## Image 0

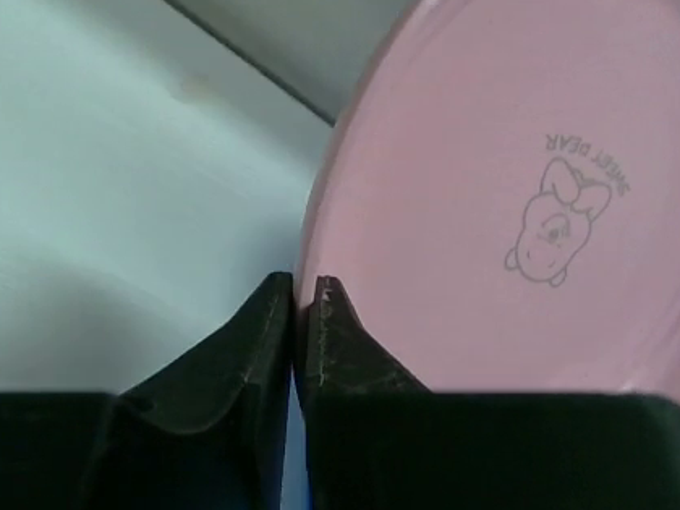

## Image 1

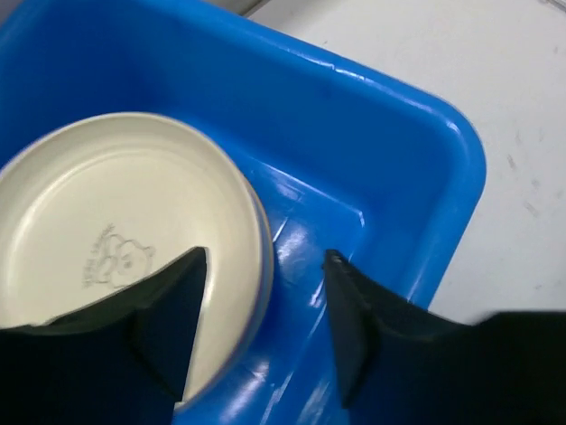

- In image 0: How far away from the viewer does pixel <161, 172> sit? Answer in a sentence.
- The distance from the camera to pixel <161, 172> comes out to 442mm.
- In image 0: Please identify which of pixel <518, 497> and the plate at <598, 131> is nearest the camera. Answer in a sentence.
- For pixel <518, 497> versus the plate at <598, 131>, closer to the camera is pixel <518, 497>.
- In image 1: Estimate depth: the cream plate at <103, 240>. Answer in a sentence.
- The camera is separated from the cream plate at <103, 240> by 233mm.
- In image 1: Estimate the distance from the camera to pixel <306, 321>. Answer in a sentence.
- Pixel <306, 321> appears at a camera distance of 282mm.
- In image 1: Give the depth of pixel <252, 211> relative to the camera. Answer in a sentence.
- Pixel <252, 211> has a depth from the camera of 220mm.
